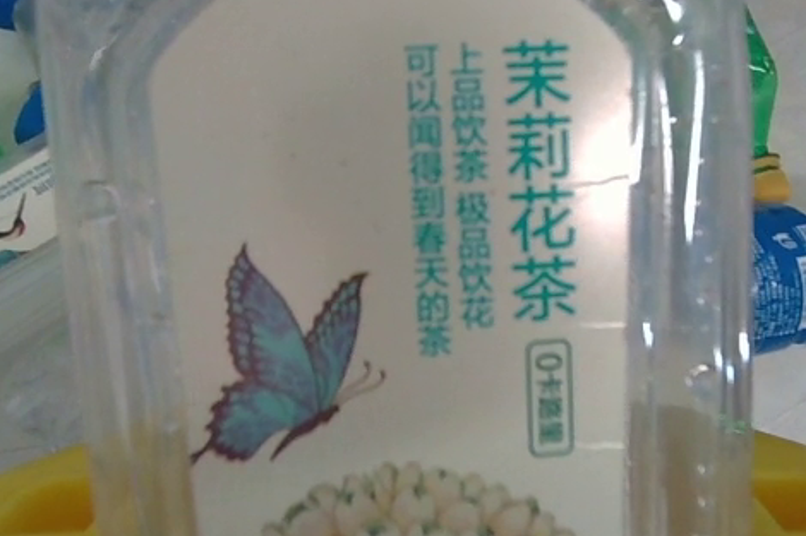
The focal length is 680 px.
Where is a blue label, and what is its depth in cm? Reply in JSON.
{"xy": [794, 290], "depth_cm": 25.7}
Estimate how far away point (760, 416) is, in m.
0.297
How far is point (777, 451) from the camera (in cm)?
7.4
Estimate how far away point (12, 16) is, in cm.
27.0
